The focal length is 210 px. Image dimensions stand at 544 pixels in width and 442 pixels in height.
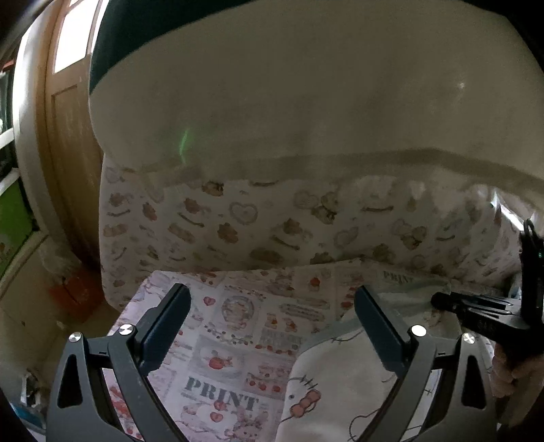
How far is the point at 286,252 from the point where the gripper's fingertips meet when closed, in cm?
13.2

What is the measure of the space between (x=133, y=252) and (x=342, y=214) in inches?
13.38

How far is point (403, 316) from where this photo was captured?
17.1cm

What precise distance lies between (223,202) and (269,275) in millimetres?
97

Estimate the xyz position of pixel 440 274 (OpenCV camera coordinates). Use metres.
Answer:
(0.263, 0.074, 0.242)

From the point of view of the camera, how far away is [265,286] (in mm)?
208

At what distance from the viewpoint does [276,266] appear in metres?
0.278

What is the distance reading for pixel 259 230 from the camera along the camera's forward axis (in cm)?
25.0

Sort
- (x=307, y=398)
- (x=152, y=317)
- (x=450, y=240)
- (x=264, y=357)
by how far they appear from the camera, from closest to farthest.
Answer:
(x=152, y=317), (x=307, y=398), (x=264, y=357), (x=450, y=240)

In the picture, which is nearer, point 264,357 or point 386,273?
point 264,357

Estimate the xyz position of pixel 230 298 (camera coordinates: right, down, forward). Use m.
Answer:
(-0.037, 0.064, 0.179)

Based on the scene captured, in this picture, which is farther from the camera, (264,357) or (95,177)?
(95,177)

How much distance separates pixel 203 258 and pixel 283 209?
0.150 meters

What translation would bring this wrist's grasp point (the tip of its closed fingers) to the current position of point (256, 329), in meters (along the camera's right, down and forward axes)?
(-0.012, 0.049, 0.027)

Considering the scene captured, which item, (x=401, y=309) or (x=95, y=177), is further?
(x=95, y=177)

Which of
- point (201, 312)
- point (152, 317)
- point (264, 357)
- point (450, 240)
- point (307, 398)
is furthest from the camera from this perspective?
point (450, 240)

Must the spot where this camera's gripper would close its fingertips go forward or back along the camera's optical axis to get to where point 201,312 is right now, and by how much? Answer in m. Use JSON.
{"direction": "forward", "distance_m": 0.027}

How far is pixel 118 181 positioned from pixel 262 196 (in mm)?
199

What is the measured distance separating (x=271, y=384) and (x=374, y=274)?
0.169 m

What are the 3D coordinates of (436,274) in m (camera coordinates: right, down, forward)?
(0.253, 0.072, 0.243)

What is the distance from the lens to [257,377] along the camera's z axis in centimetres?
12.3

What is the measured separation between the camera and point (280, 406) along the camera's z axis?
10.6cm

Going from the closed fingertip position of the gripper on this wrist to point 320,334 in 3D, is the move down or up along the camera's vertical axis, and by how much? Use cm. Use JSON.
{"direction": "down", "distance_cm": 4.5}

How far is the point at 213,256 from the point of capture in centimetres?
29.2

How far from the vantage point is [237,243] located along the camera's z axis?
0.269 m

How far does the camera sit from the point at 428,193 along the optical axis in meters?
0.183

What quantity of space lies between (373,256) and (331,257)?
5.6cm
